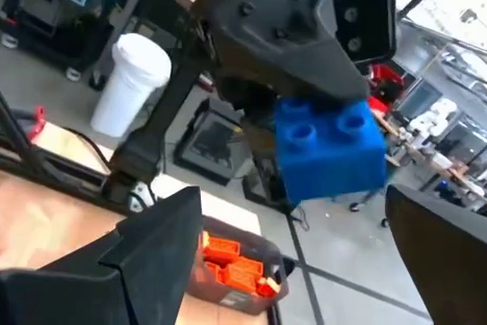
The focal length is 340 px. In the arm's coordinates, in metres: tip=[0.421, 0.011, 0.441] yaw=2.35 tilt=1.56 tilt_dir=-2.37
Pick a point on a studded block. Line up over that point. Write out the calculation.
Studded block: at (328, 150)
Where the gripper would land: (293, 196)
Offset right in the picture ≈ 0.000 m
Offset up in the picture ≈ 0.001 m
Picture right, in the arm's axes = (cos(yaw), sin(yaw)) = (cos(2.35), sin(2.35)) = (-0.703, 0.711)
Picture up, in the arm's axes = (-sin(yaw), cos(yaw)) = (-0.711, -0.703)
Move = offset right · picture right + offset up · picture up = 0.000 · (-0.703, 0.711) + 0.001 · (-0.711, -0.703) = (-0.001, -0.001) m
Goal = tip + move = (0.421, 0.011) + (-0.001, -0.001) = (0.420, 0.010) m
Length of the move = √((-0.001)² + (-0.001)²) = 0.001 m
Lined up already (within 0.02 m)? 0.001 < 0.02, so yes
